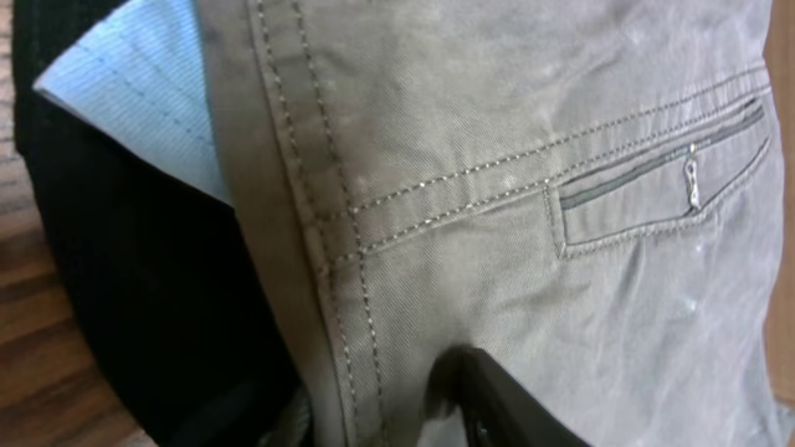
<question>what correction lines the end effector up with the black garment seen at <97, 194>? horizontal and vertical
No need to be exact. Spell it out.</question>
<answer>left by six centimetres, up by four centimetres</answer>
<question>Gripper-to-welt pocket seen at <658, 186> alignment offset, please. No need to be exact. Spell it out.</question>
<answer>right by nine centimetres, up by three centimetres</answer>
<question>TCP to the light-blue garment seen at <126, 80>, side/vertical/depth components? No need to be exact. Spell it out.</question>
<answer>left by five centimetres, up by six centimetres, forward by one centimetre</answer>
